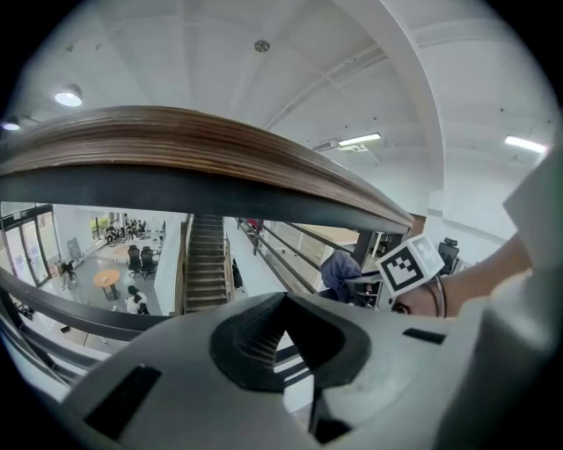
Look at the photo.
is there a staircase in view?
yes, there is

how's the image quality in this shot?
it's a wide fisheye view with dark corners, and it's a bit soft and blurry up close.

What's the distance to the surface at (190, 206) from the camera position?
0.16 metres

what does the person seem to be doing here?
it looks like they're wiping down a railing with a cloth.

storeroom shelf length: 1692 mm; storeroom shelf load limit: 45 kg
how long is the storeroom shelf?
1692 mm

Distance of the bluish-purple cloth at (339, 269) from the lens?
0.29 metres

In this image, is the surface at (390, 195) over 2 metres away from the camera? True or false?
True

